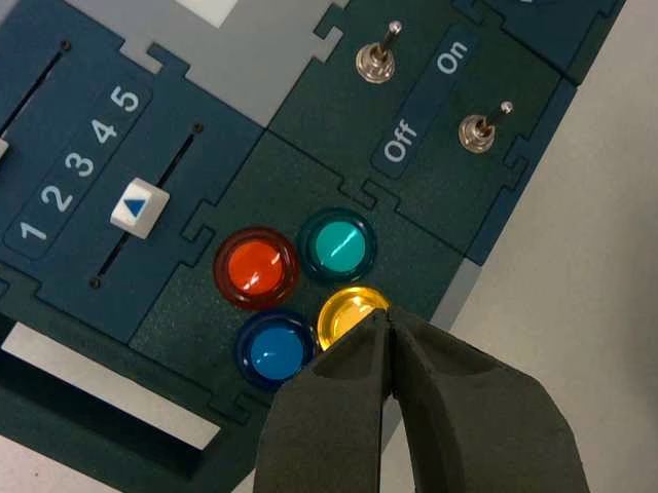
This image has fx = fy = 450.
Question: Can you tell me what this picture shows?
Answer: A dark gripper reaches over a panel of interlocking dark green, blue and grey pieces with colourful round buttons, metal toggle switches and a numbered slider.

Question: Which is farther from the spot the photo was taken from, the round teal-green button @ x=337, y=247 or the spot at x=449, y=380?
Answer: Between the round teal-green button @ x=337, y=247 and the spot at x=449, y=380, the one lying at greater depth is the round teal-green button @ x=337, y=247.

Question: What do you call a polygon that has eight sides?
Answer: A polygon with eight sides is called an octagon.

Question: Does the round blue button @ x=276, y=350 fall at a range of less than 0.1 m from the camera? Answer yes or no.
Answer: no

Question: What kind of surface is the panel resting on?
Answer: A plain, pale surface

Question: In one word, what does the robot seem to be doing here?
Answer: Pressing

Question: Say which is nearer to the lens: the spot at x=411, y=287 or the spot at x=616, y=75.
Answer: Between the spot at x=411, y=287 and the spot at x=616, y=75, the one closer to the camera is the spot at x=411, y=287.

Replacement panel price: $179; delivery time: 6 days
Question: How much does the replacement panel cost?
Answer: $179

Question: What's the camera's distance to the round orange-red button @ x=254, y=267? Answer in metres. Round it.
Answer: From the viewpoint of this photo, the round orange-red button @ x=254, y=267 is 0.17 m away.

